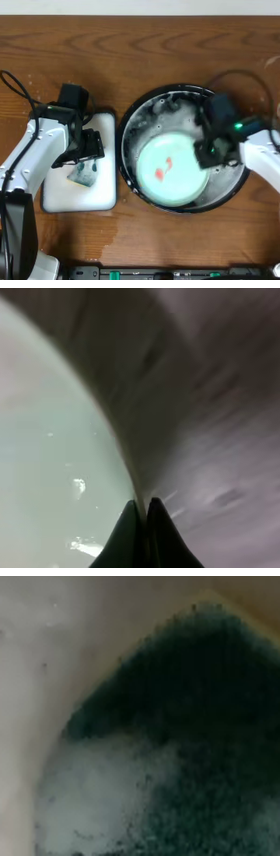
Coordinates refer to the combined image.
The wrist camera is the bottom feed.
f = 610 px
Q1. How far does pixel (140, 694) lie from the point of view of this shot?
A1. 97 mm

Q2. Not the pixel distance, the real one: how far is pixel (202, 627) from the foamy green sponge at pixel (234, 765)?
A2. 22 mm

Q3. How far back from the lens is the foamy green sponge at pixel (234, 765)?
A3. 97 mm

